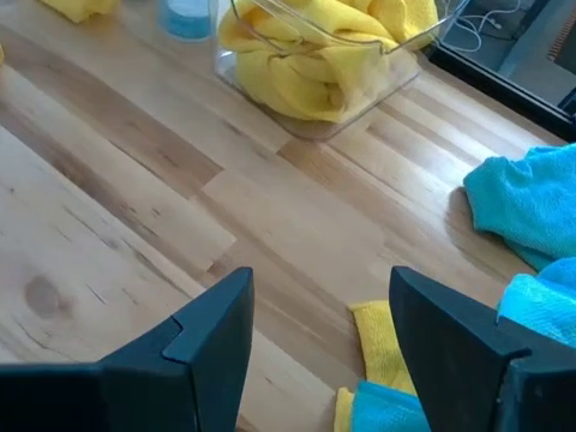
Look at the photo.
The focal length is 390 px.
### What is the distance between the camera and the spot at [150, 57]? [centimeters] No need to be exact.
Roughly 37 centimeters.

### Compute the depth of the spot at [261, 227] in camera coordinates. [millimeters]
Looks like 292 millimeters.

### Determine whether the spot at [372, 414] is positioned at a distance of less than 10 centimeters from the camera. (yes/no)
no

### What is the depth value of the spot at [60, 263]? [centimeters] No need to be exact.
I'd say 24 centimeters.

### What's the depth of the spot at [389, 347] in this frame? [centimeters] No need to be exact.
The depth is 25 centimeters.

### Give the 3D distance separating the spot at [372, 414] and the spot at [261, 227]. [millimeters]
That's roughly 149 millimeters.

